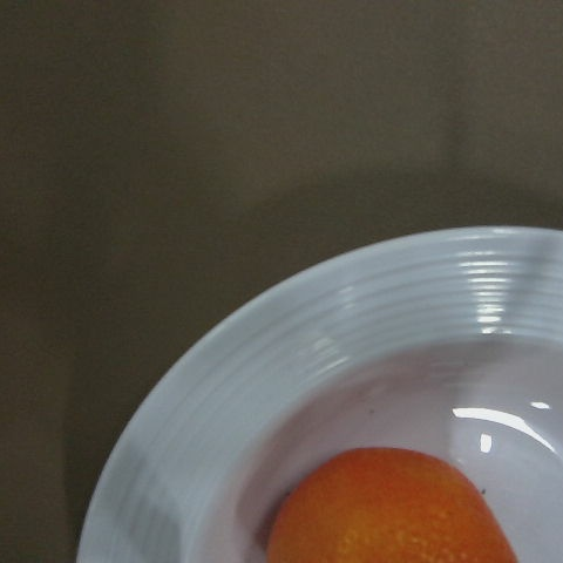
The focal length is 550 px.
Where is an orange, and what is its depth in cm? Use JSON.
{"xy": [377, 504], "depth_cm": 13.4}
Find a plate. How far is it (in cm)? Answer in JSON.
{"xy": [517, 354], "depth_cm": 14.9}
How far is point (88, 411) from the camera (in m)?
0.17
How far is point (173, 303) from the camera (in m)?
0.17
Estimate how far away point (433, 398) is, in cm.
16.2
